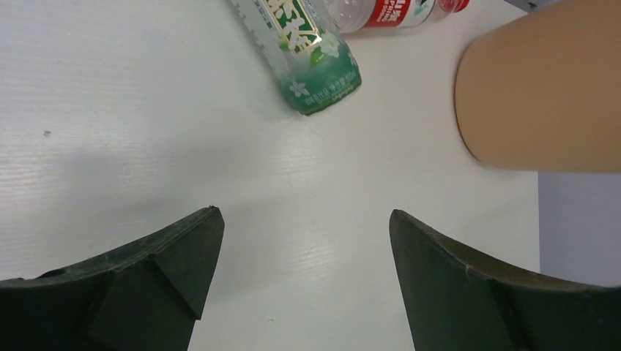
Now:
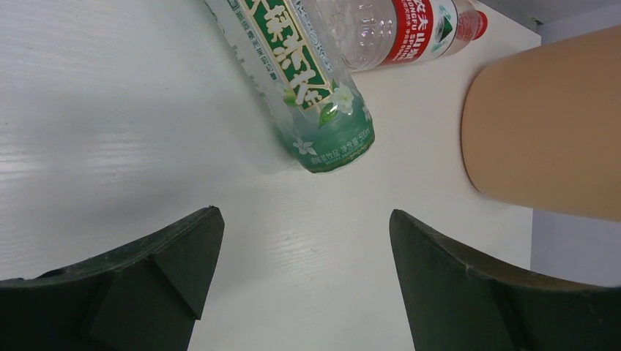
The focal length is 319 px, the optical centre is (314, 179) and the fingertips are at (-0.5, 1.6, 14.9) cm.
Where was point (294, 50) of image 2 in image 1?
[285, 1]
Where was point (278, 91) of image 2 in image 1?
[274, 38]
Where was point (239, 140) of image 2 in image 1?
[244, 90]
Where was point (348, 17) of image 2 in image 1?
out of view
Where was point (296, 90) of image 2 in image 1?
[289, 36]
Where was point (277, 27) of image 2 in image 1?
out of view
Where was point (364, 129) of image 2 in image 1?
[350, 71]
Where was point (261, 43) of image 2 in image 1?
out of view
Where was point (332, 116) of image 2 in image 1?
[320, 58]
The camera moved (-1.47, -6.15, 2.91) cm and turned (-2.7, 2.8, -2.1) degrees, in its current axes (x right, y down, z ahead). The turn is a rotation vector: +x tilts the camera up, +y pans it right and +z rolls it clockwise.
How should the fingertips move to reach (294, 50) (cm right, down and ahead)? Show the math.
Same point in image 1: (285, 1)
Lens distortion: small
With the camera's turn undone = (285, 1) rotated by (2.7, -2.8, 2.1) degrees = (275, -22)
Disparity in y = -22 - 50 = -72 px
Pixels from centre = -22 - 179 = -201 px
Depth = (focal length * move down - pixels from centre * move ahead) / disparity = (319 * (-6.15) - (-201) * 2.91) / (-72) = (-1961.85 - (-584.91)) / (-72) = -1376.94 / (-72) = 19.1 cm
Right of the camera = (x - centre x) * depth / focal length = (294 - 314) * 19.1 / 319 = -1.2 cm
Down from the camera = (y - centre y) * depth / focal length = (50 - 179) * 19.1 / 319 = -7.7 cm
From the fingertips = (right, down, depth) - fingertips = (-1.2, -7.7, 19.1) - (-0.5, 1.6, 14.9) = (-0.7, -9.3, 4.2) cm
Between the fingers? no
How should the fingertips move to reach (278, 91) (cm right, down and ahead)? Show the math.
Same point in image 1: (274, 38)
Lens distortion: small
With the camera's turn undone = (274, 38) rotated by (2.7, -2.8, 2.1) degrees = (263, 17)
Disparity in y = 17 - 91 = -74 px
Pixels from centre = 17 - 179 = -162 px
Depth = (focal length * move down - pixels from centre * move ahead) / disparity = (319 * (-6.15) - (-162) * 2.91) / (-74) = (-1961.85 - (-471.42)) / (-74) = -1490.43 / (-74) = 20.1 cm
Right of the camera = (x - centre x) * depth / focal length = (278 - 314) * 20.1 / 319 = -2.3 cm
Down from the camera = (y - centre y) * depth / focal length = (91 - 179) * 20.1 / 319 = -5.5 cm
From the fingertips = (right, down, depth) - fingertips = (-2.3, -5.5, 20.1) - (-0.5, 1.6, 14.9) = (-1.8, -7.1, 5.2) cm
Between the fingers? no
